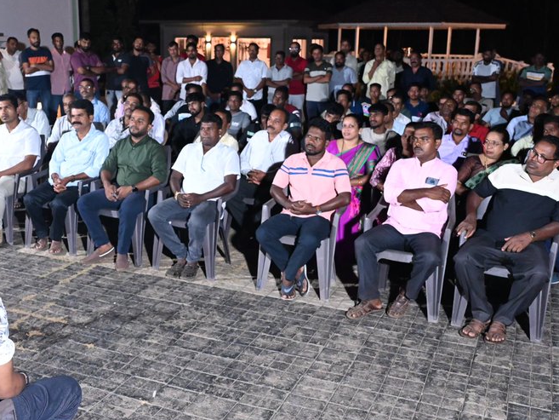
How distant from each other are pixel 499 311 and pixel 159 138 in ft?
14.9

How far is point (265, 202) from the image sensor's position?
620 centimetres

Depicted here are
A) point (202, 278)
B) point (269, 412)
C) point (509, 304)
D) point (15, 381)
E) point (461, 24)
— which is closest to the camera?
point (15, 381)

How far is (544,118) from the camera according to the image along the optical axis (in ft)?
20.5

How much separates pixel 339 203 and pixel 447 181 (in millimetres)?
800

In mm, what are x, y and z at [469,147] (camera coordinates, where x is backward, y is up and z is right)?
(-6792, 591, 1793)

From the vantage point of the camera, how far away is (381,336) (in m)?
4.67

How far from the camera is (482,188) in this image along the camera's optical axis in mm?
5328

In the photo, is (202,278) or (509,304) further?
(202,278)

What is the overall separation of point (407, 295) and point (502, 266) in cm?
67

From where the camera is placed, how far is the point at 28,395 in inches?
103

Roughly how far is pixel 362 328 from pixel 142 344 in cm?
148

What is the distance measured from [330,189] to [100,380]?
2345 mm

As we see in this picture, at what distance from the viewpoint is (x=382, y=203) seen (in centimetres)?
559

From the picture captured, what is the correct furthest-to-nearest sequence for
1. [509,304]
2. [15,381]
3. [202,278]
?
[202,278]
[509,304]
[15,381]

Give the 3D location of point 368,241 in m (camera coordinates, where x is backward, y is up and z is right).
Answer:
(-5.02, -0.22, 0.63)

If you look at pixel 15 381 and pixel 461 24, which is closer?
pixel 15 381

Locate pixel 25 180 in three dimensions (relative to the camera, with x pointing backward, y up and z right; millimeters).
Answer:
(-6600, 291, -2483)

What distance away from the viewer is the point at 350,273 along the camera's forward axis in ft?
19.3

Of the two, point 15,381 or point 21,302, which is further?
point 21,302

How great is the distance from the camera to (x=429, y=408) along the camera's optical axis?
3.79m

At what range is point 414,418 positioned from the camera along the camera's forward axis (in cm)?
369

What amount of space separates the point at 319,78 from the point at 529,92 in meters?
3.34
